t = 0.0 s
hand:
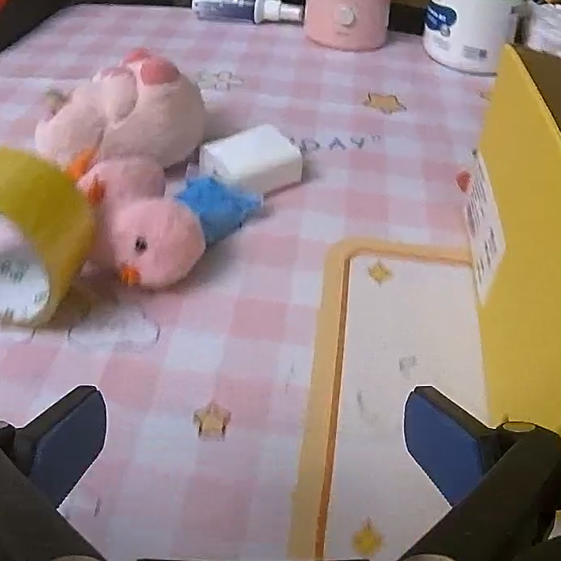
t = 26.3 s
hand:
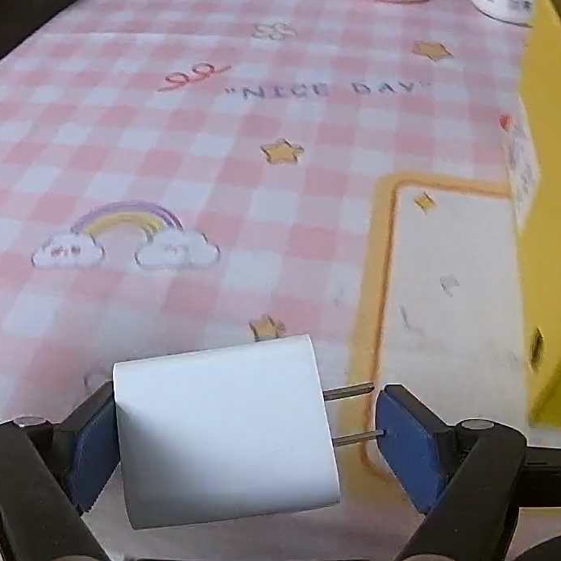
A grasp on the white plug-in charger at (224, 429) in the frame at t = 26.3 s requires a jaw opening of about 4.5 cm.
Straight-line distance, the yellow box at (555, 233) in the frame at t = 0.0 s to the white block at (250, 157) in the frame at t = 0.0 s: 20.2 cm.
